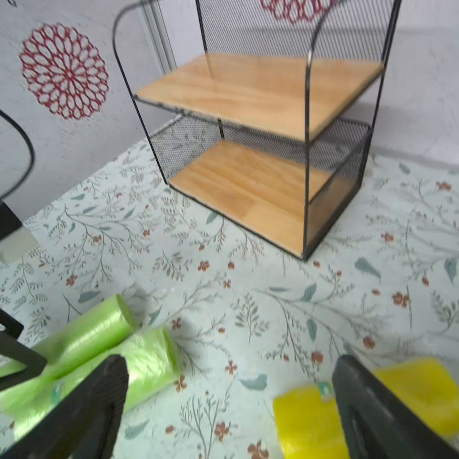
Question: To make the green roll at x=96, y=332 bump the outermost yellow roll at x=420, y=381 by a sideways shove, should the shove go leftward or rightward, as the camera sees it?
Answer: Rightward.

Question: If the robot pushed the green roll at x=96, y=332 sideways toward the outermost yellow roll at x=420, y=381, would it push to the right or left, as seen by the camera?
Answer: Right.

